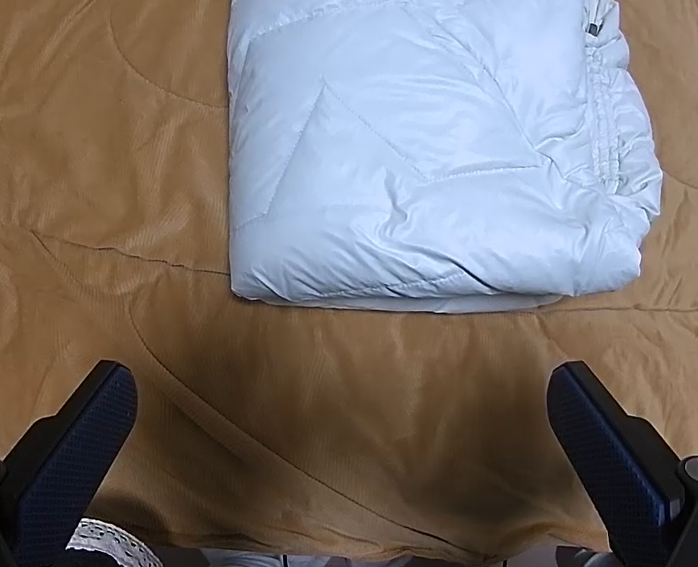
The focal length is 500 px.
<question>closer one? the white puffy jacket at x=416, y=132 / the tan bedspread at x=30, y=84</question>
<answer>The white puffy jacket.</answer>
